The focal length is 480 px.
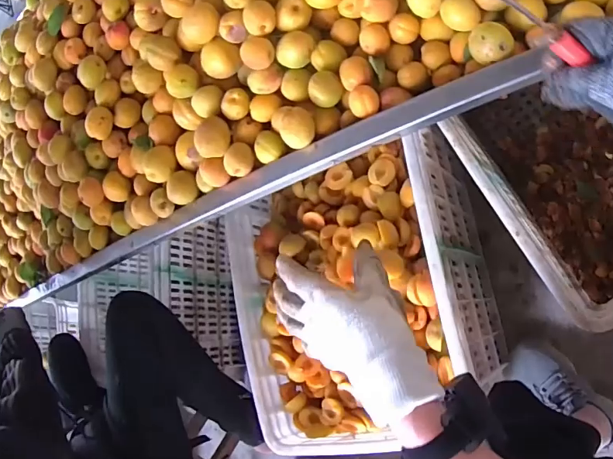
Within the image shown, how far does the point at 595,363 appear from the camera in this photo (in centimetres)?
68.3

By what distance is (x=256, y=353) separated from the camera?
74.9cm

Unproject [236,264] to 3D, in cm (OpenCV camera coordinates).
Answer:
(-11.7, 5.7, 77.2)

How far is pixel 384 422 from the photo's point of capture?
333mm

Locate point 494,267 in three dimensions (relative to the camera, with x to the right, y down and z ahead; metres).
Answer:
(0.324, 0.070, 0.785)

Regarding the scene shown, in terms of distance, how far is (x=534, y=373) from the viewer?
0.693m

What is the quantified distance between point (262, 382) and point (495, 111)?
2.067 feet

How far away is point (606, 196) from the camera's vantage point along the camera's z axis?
625 millimetres

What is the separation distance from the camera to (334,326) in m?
0.350

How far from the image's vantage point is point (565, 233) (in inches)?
26.83

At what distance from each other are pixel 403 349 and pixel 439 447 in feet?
0.253

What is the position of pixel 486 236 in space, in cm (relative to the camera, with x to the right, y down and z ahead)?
(31.5, 1.5, 79.9)

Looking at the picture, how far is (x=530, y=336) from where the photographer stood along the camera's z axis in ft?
2.416

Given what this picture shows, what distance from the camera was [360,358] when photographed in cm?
33.1
